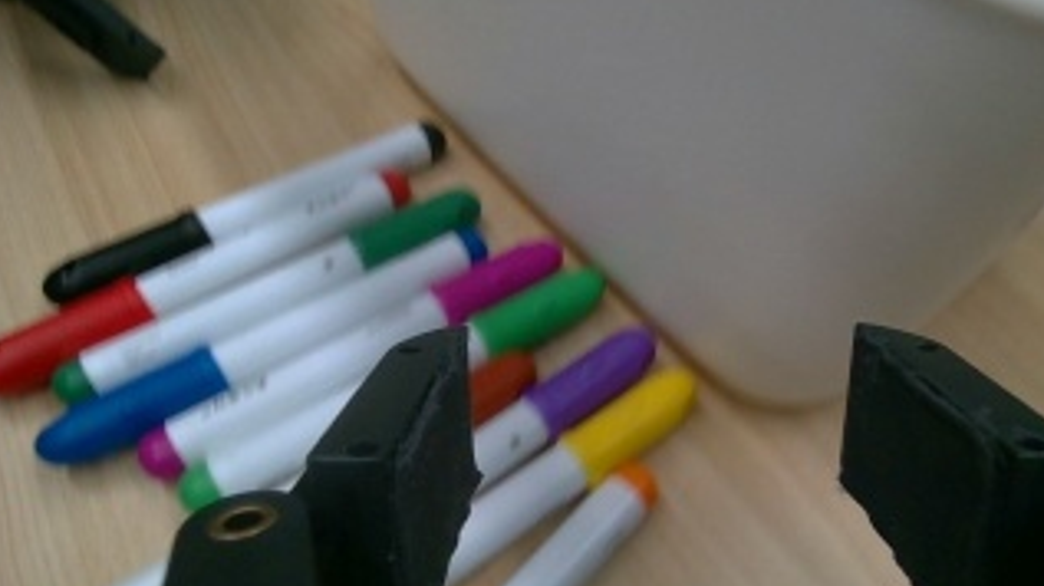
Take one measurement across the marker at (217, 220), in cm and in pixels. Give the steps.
Actual span ≈ 13.2 cm
Edge pixels: (45, 285), (443, 135)
Span in the image = sqrt((443 - 45)^2 + (285 - 135)^2) = 425 px
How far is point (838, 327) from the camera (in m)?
0.18
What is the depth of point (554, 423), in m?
0.21
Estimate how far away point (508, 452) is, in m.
0.20
